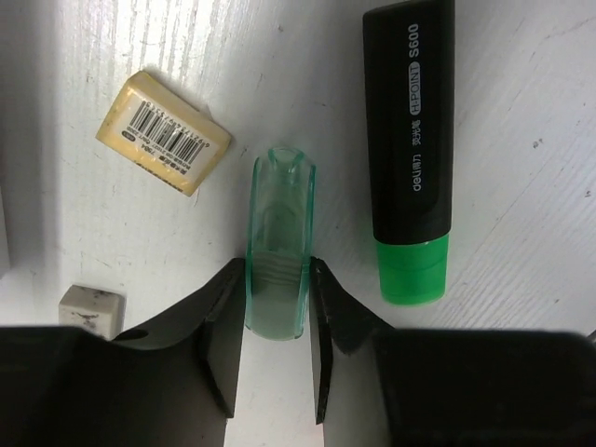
**Question:** For a two-finger grasp, how wide is the translucent green cap?
**Answer:** 23 millimeters or so.

**Question:** Of the barcode and the tiny white eraser, which is a longer way from the camera?
**Answer:** The tiny white eraser is deeper.

**Question:** What is the depth value of the translucent green cap?
**Answer:** Looks like 126 millimeters.

**Question:** How long is the barcode physically?
**Answer:** It comes to about 20 millimeters.

**Question:** Measure how far the tiny white eraser near [91, 308] and the translucent green cap near [279, 205] are from each other.
**Answer:** I'd say 89 millimeters.

